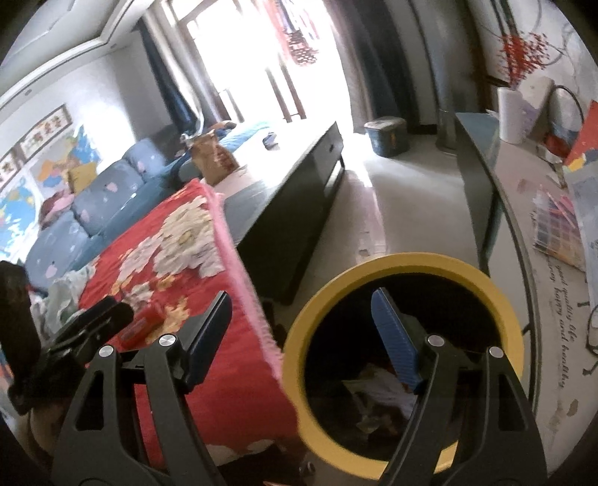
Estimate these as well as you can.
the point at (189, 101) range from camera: 212.2 cm
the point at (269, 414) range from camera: 14.5 cm
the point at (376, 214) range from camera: 115.0 cm
